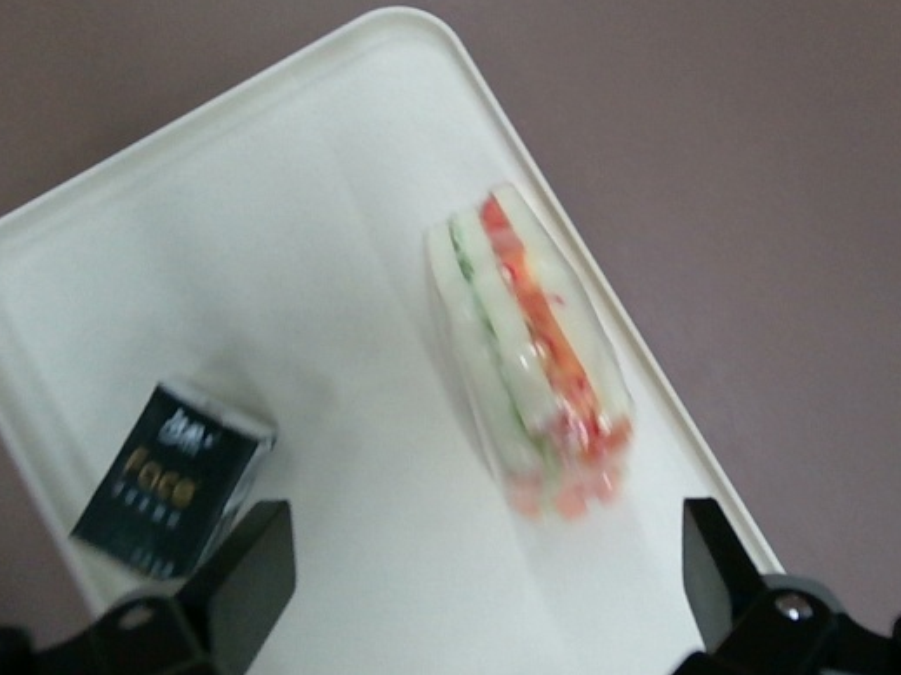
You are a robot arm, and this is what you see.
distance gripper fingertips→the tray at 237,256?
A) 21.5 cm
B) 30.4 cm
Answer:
A)
